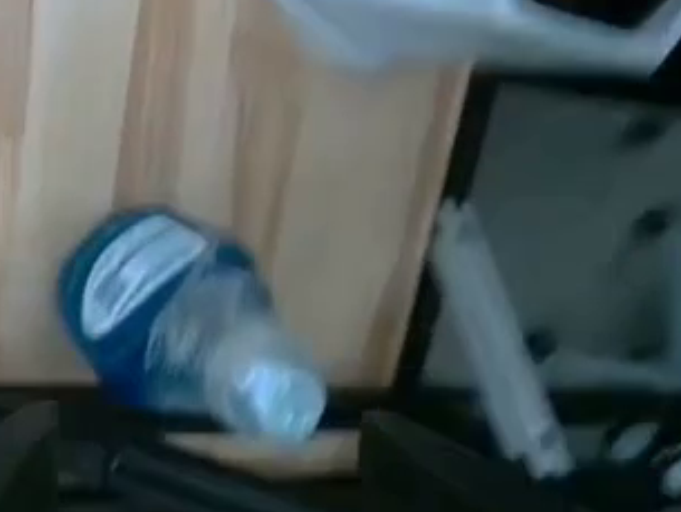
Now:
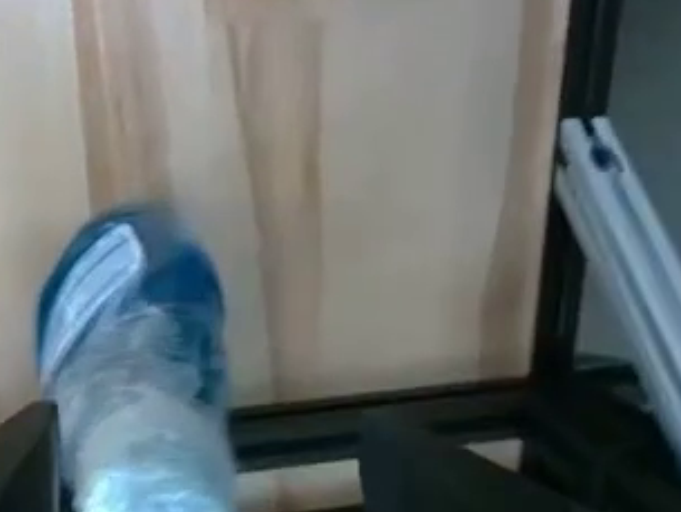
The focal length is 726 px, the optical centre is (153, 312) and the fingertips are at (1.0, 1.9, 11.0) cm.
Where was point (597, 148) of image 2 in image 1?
[464, 225]
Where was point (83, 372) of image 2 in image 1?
[177, 315]
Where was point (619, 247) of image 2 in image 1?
[473, 297]
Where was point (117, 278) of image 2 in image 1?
[181, 251]
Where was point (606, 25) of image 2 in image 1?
[475, 144]
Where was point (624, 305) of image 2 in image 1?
[469, 339]
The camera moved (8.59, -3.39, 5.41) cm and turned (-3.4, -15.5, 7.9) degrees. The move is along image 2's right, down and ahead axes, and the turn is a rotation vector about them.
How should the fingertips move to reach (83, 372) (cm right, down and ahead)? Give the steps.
Match in image 1: (177, 315)
Lens distortion: small
Without the rotation = (177, 315) rotated by (3.4, 15.5, -7.9) degrees = (377, 253)
Shift in x = 377 - 83 = 294 px
Pixels from centre = 377 - 153 = 224 px
Depth = (focal length * move right - pixels from centre * move ahead) / shift = (726 * 8.59 - 224 * 5.41) / 294 = (6236.34 - 1211.84) / 294 = 5024.5 / 294 = 17.1 cm
Right of the camera = (x - centre x) * depth / focal length = (83 - 153) * 17.1 / 726 = -1.6 cm
Down from the camera = (y - centre y) * depth / focal length = (372 - 312) * 17.1 / 726 = 1.4 cm
Offset = (right, down, depth) - fingertips = (-1.6, 1.4, 17.1) - (1.0, 1.9, 11.0) = (-2.6, -0.5, 6.1) cm
Is that point where the fingertips would close? no
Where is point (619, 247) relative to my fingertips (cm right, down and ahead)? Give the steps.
Match in image 1: (473, 297)
Lens distortion: small
Without the rotation = (473, 297) rotated by (3.4, 15.5, -7.9) degrees = (739, 180)
Shift in x = 739 - 619 = 120 px
Pixels from centre = 739 - 153 = 586 px
Depth = (focal length * move right - pixels from centre * move ahead) / shift = (726 * 8.59 - 586 * 5.41) / 120 = (6236.34 - 3170.26) / 120 = 3066.08 / 120 = 25.6 cm
Right of the camera ~ 16.6 cm
Down from the camera ~ -2.3 cm
Offset = (right, down, depth) - fingertips = (16.6, -2.3, 25.6) - (1.0, 1.9, 11.0) = (15.6, -4.2, 14.6) cm
Is that point where the fingertips would close? no
